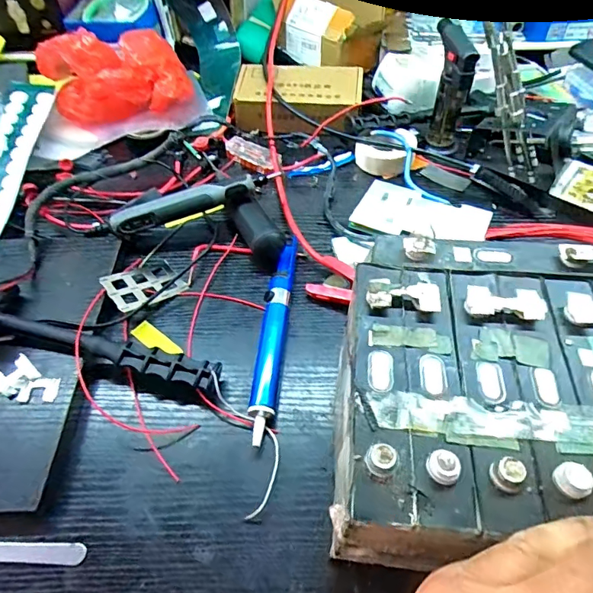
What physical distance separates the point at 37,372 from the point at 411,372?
27.5cm

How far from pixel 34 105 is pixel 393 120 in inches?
15.84

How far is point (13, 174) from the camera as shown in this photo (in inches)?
17.98

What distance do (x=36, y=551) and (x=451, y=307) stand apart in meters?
0.291

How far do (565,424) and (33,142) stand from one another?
0.549 m

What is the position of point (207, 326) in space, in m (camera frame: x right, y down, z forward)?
(-0.074, 0.025, 0.377)

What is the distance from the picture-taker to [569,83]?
57.7cm

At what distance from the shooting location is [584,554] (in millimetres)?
161

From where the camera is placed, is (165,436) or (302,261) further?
(302,261)

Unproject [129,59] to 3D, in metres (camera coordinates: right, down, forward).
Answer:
(-0.187, -0.264, 0.503)

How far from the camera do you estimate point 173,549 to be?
277 mm

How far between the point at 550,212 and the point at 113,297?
42.3cm

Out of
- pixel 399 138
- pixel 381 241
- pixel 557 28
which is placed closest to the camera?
pixel 381 241

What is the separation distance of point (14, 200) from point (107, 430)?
279 mm

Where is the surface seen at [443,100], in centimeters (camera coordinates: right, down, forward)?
(15.6, -20.7, 47.7)

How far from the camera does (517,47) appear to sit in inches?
24.22

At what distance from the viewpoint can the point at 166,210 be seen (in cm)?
41.8

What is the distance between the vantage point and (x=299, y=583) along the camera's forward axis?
10.38 inches

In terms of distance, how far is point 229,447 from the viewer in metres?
0.316

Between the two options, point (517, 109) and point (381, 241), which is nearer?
point (381, 241)

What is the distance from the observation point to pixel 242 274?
1.392ft

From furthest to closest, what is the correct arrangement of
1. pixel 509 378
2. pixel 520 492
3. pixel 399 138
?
pixel 399 138 > pixel 509 378 > pixel 520 492

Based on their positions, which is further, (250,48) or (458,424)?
(250,48)
